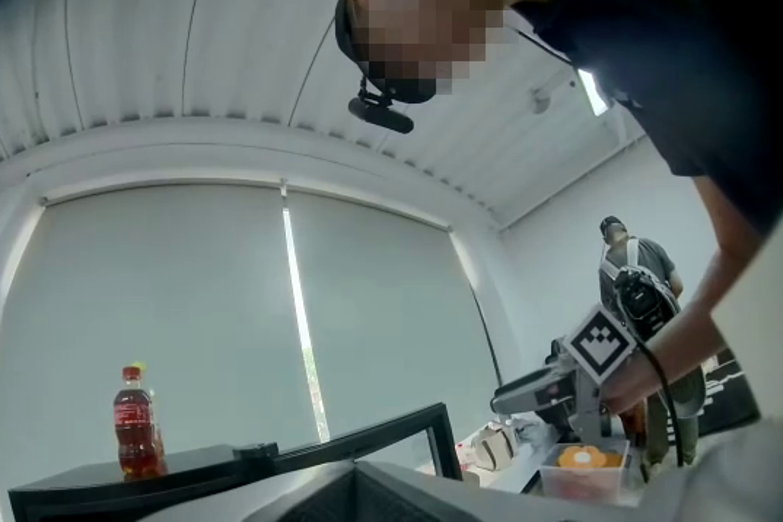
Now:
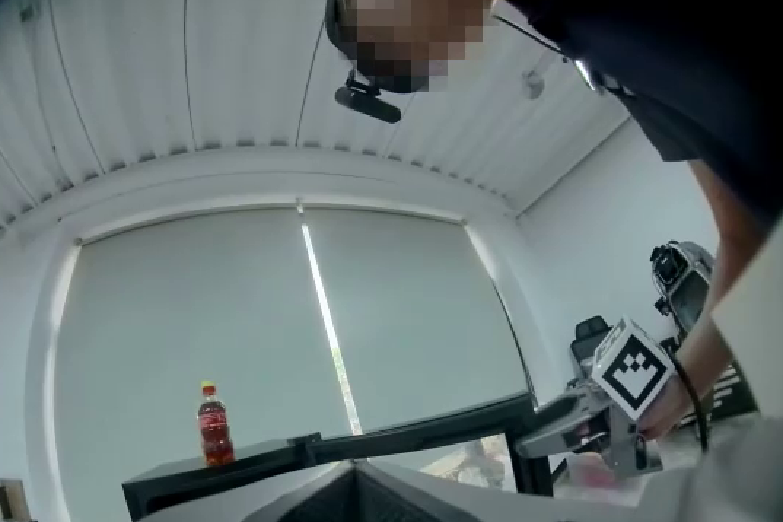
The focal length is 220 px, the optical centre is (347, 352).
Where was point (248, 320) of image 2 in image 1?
[210, 302]
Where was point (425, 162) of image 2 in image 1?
[418, 163]
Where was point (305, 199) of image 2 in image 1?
[290, 181]
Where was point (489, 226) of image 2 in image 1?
[473, 236]
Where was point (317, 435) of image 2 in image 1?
[272, 447]
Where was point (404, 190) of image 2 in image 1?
[394, 188]
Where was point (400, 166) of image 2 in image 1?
[392, 163]
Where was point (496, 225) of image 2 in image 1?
[481, 236]
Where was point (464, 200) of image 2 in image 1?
[452, 207]
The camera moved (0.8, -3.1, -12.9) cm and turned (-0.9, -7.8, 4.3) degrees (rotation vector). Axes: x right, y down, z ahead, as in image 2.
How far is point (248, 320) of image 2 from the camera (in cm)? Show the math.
In image 1: (210, 302)
Lens distortion: too large to triangulate
Depth ≈ 115.1 cm
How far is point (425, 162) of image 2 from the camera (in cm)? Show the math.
In image 1: (418, 163)
Lens distortion: too large to triangulate
Depth ≈ 163.7 cm
